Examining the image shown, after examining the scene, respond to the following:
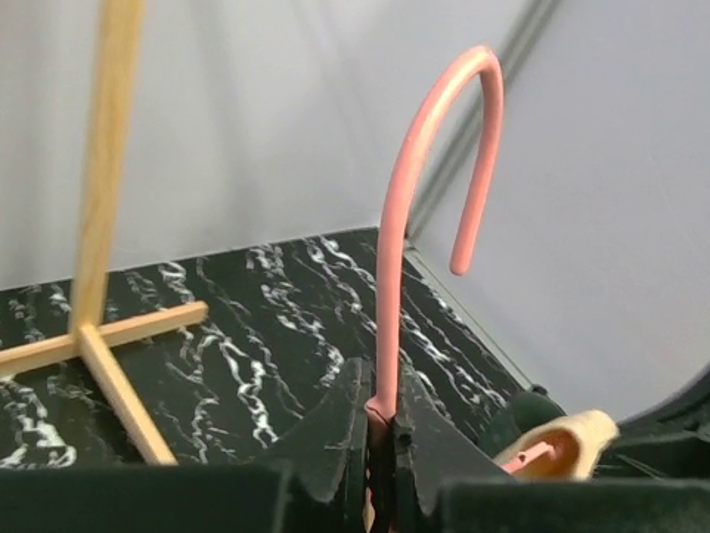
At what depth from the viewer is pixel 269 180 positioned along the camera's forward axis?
0.744 metres

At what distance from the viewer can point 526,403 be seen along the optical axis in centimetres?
66.8

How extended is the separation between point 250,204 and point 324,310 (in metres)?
0.168

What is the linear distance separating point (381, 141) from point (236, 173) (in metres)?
0.229

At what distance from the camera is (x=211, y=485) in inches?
1.58

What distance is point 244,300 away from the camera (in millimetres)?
734

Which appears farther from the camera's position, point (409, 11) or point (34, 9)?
point (409, 11)

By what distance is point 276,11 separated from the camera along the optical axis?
575mm

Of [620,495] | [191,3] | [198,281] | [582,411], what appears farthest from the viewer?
[582,411]

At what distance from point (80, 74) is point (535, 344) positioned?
71.8 centimetres

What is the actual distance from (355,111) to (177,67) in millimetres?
255

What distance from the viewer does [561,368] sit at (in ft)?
2.885

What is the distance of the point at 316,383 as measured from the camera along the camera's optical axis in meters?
0.680

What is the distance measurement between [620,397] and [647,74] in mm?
451

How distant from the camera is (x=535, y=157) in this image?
0.859 metres

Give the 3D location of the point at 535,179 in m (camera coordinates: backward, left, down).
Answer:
(-0.865, -0.273, -0.132)

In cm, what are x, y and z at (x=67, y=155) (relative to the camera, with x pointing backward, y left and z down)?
(-54.7, 26.2, -10.0)

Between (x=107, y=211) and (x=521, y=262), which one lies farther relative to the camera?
(x=521, y=262)

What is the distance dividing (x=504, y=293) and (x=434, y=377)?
24.2cm

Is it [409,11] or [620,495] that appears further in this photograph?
[409,11]

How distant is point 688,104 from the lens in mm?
698

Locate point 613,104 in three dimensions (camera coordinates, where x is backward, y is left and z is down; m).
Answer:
(-0.764, -0.348, -0.219)

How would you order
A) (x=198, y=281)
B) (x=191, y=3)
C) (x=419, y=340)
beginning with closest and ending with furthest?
(x=191, y=3)
(x=198, y=281)
(x=419, y=340)
